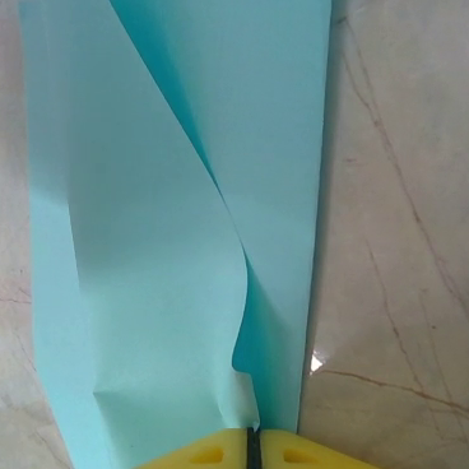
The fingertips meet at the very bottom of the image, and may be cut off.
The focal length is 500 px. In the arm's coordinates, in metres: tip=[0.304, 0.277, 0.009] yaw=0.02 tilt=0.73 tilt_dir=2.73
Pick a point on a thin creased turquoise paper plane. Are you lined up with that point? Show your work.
Thin creased turquoise paper plane: at (175, 111)
Spot straight below the gripper: (262, 451)
Offset right in the image ≈ -0.017 m
Offset up in the image ≈ 0.063 m
Image right, in the arm's axes = (cos(yaw), sin(yaw)) = (cos(0.02), sin(0.02)) = (1.000, 0.020)
Image up, in the arm's axes = (-sin(yaw), cos(yaw)) = (-0.020, 1.000)
Move = offset right × image right + offset up × image up = -0.017 × (1.000, 0.020) + 0.063 × (-0.020, 1.000) = (-0.018, 0.063) m
Goal = tip + move = (0.304, 0.277) + (-0.018, 0.063) = (0.286, 0.340) m
Distance to move = √((-0.018)² + 0.063²) = 0.066 m
Lined up (within 0.02 m)? 0.066 ≥ 0.02, so no
